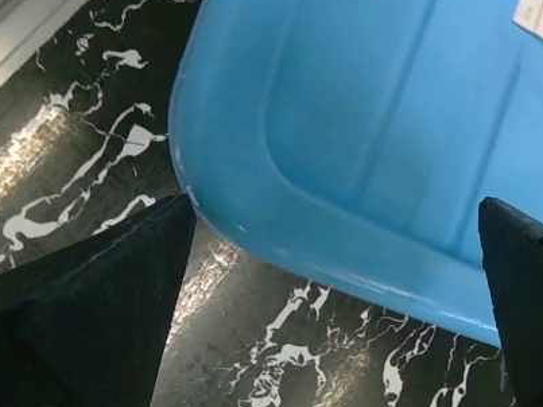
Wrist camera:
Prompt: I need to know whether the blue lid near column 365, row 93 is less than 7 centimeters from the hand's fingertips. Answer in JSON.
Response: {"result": true}

